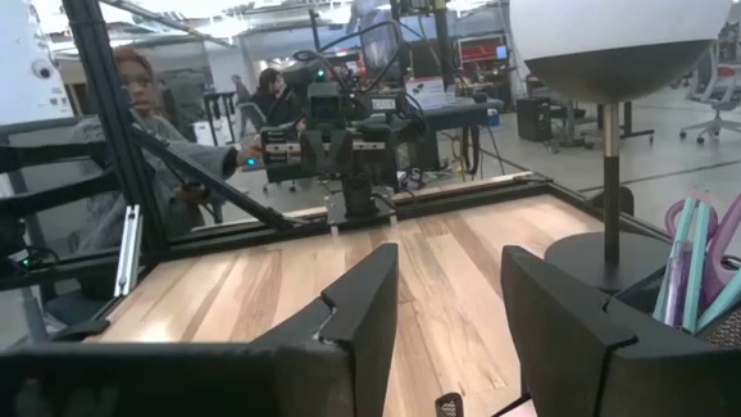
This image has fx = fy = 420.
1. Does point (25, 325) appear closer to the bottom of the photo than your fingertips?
Yep.
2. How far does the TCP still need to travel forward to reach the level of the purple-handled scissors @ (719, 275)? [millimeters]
About 144 millimeters along the axis.
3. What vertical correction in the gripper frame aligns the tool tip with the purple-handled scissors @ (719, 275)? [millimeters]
It's 95 millimeters down in the gripper's frame.
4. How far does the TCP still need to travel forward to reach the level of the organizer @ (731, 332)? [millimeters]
About 115 millimeters along the axis.
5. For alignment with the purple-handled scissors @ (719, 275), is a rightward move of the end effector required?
Yep
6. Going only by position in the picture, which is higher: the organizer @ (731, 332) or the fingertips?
In the picture, the fingertips appear higher than the organizer @ (731, 332).
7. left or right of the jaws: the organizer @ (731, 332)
Right, no doubt.
